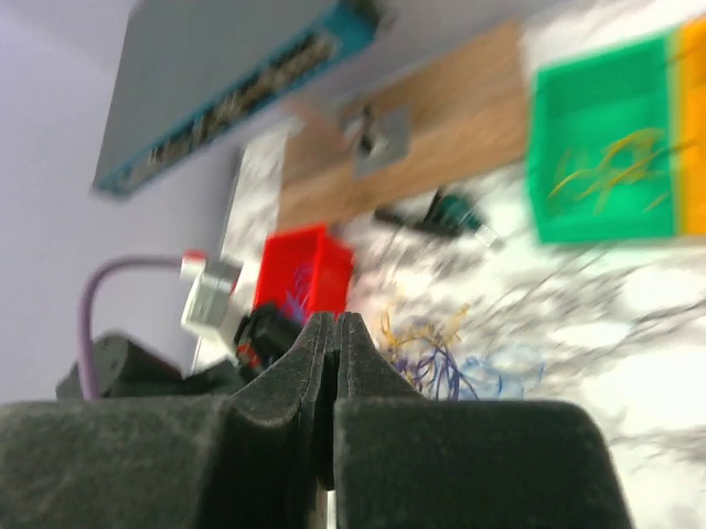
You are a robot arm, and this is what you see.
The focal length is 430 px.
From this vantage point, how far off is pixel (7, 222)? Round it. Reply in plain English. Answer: Pixel (7, 222) is at a depth of 25 inches.
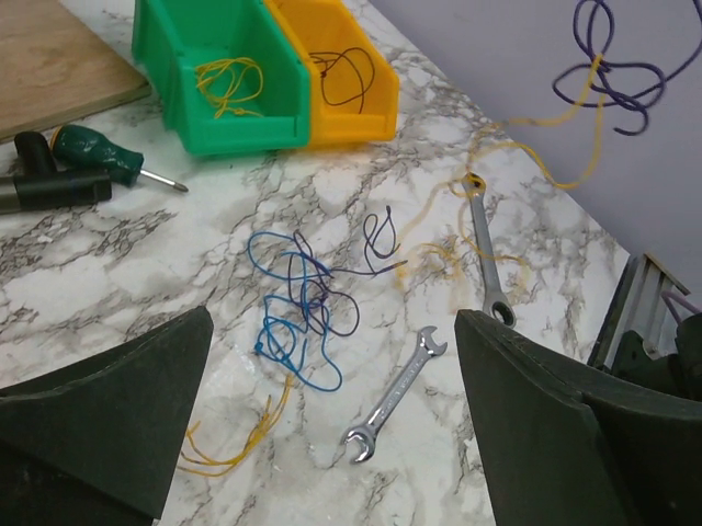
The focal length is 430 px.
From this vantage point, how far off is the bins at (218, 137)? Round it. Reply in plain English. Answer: The bins at (218, 137) is at a depth of 14 inches.
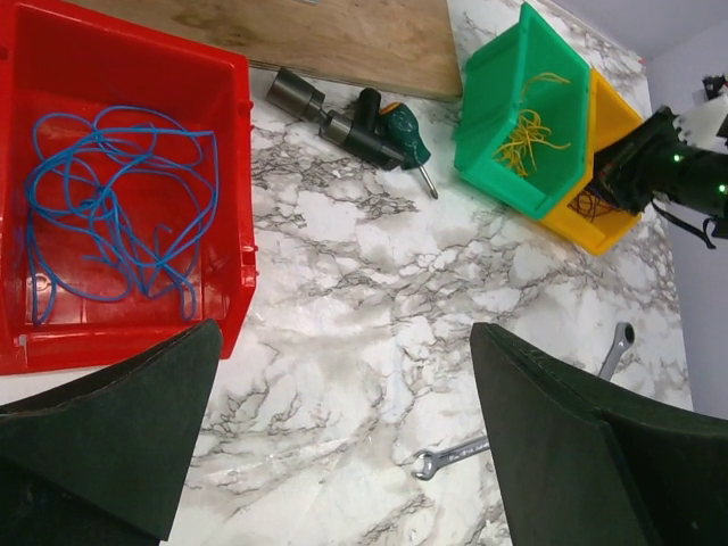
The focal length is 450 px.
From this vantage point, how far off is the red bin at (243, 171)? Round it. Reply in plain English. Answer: The red bin at (243, 171) is at a depth of 10 inches.
